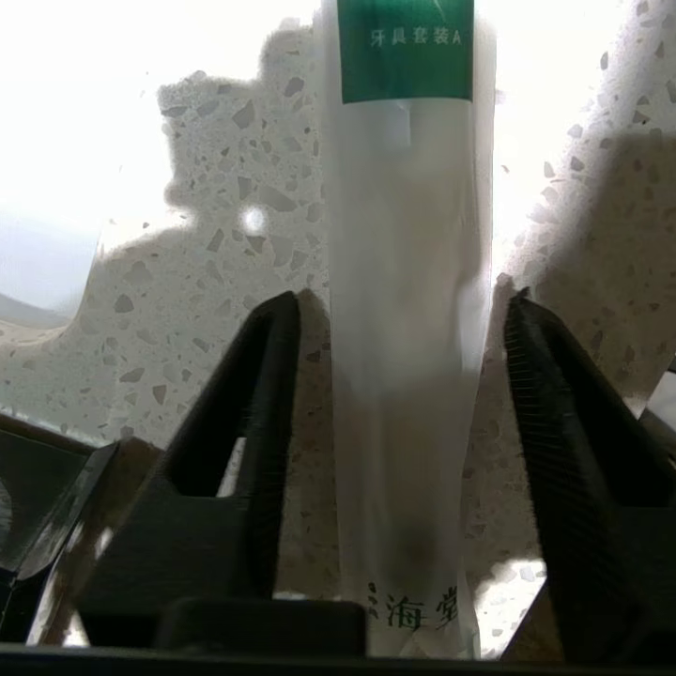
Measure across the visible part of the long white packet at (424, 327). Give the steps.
Actual size ≈ 3.2 cm
Opposite edges: (330, 329), (485, 327)
Size in the image = √((485 - 330)² + (329 - 327)²) = 155 px
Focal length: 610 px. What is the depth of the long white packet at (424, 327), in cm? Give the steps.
Depth = focal length · actual size / size in the image = 610 · 3.2 / 155 = 12.6 cm
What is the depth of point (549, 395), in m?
0.11
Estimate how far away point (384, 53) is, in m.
0.11
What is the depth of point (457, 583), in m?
0.14
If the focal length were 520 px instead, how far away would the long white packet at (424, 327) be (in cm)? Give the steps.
Depth = focal length · actual size / size in the image = 520 · 3.2 / 155 = 10.7 cm
